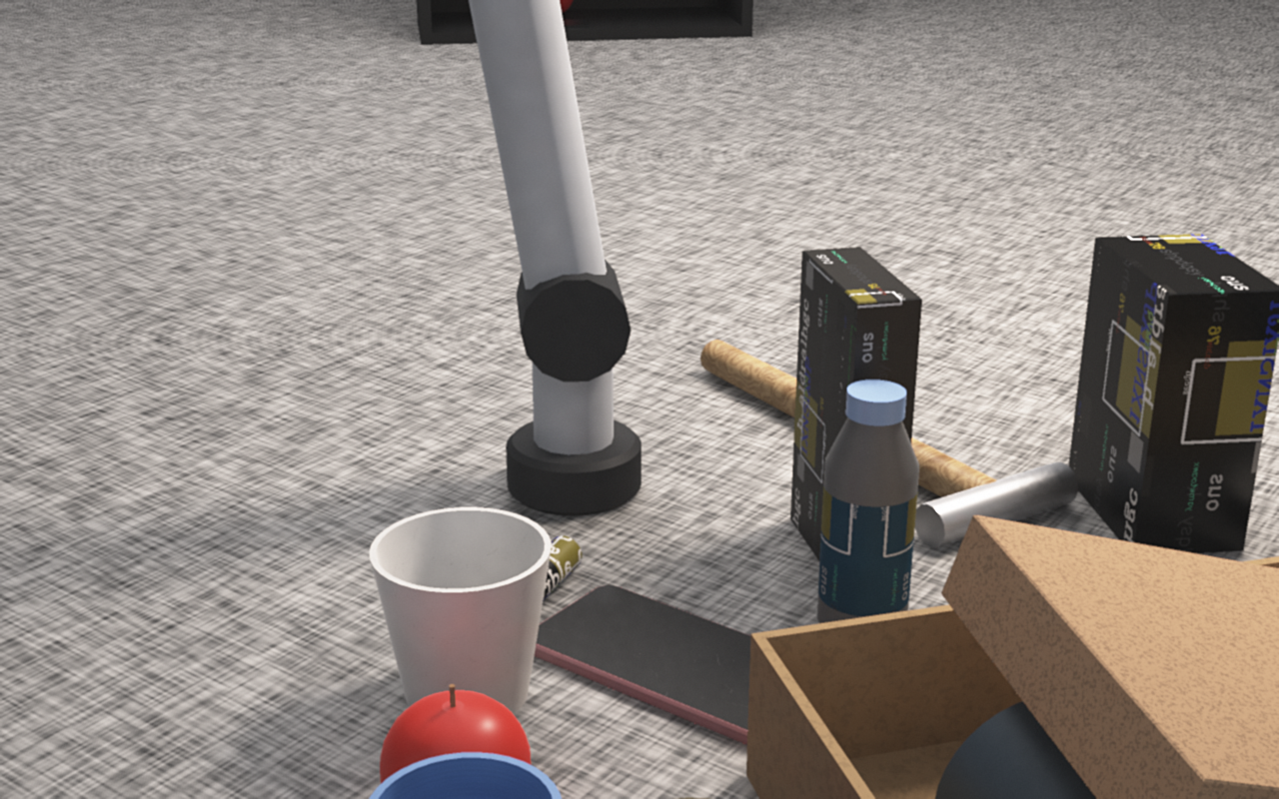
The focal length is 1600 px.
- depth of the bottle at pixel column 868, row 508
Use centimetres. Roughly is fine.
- 82 cm
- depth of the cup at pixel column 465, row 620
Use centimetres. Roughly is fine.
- 74 cm
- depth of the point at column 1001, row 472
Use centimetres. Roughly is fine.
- 104 cm
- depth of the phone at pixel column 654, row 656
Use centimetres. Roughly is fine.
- 82 cm
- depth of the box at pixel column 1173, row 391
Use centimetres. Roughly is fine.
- 89 cm
